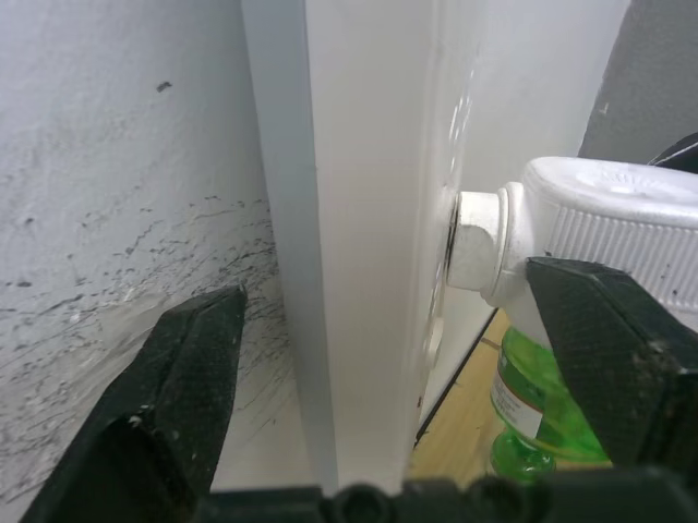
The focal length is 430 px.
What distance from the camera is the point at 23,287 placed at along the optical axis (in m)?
0.071

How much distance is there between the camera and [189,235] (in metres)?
0.093

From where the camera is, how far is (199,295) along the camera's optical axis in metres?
0.088

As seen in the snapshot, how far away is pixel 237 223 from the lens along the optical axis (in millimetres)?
102

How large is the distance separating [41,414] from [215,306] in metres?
0.037

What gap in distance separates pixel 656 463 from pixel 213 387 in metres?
0.071

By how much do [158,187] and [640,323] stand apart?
8.7 centimetres

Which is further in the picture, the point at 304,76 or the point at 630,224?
the point at 630,224

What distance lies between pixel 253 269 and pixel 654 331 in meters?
0.085

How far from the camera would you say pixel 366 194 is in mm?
82

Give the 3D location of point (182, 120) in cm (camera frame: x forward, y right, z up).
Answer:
(8.2, -3.1, 2.7)

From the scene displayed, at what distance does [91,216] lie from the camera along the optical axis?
0.248 feet

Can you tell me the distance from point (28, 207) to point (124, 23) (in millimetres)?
33

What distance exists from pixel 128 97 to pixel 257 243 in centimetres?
4.6

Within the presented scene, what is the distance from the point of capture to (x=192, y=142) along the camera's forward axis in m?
0.085

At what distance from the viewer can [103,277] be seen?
3.22 inches

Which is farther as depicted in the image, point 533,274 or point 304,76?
point 533,274

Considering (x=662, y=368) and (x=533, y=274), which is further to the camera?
(x=533, y=274)

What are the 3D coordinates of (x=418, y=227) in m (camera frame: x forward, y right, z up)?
(0.090, 0.014, 0.007)

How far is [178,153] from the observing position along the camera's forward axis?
0.274 ft

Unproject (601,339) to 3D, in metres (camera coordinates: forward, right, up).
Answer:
(0.074, 0.043, -0.013)
